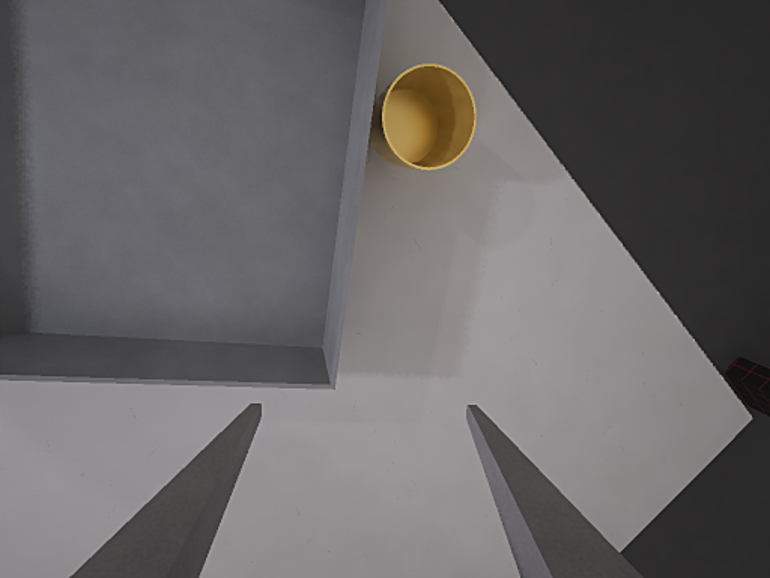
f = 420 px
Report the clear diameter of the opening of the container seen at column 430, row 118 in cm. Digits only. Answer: 5.7
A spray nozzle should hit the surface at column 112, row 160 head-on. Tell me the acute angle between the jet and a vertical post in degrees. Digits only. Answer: 0
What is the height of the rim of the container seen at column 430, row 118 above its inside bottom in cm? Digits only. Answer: 5.7
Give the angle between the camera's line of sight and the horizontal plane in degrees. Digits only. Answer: 70
